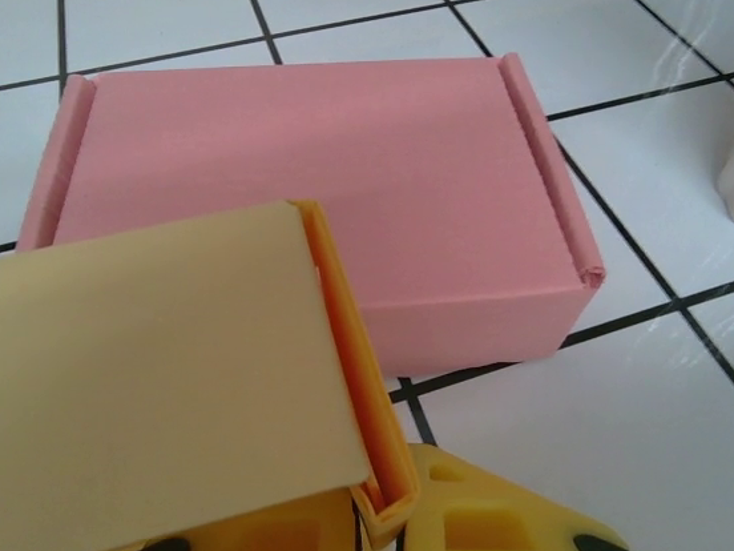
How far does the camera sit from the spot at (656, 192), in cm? 20.9
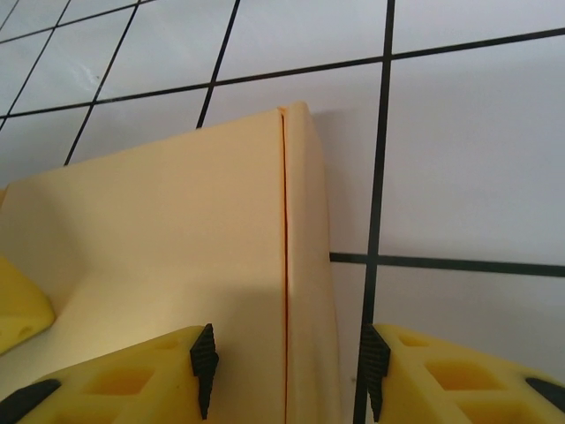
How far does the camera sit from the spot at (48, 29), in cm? 32.4
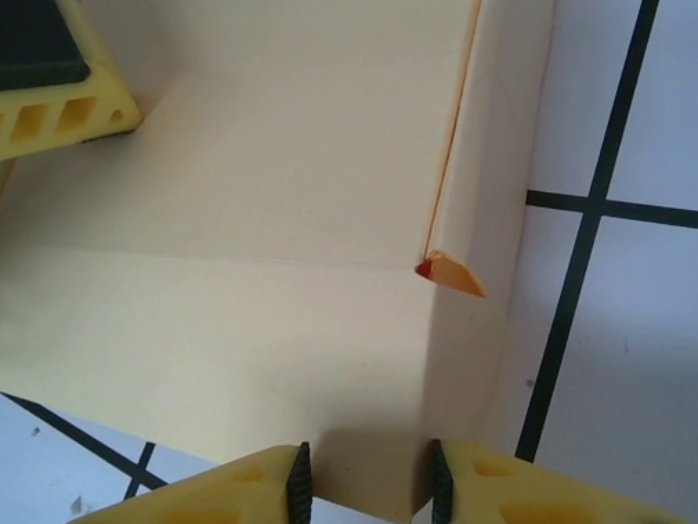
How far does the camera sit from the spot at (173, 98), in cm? 13.7
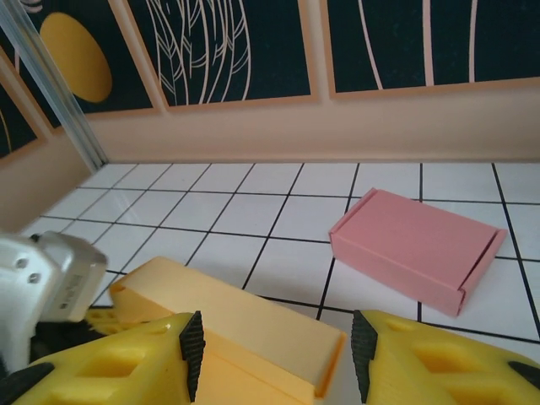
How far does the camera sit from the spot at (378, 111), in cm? 55.2
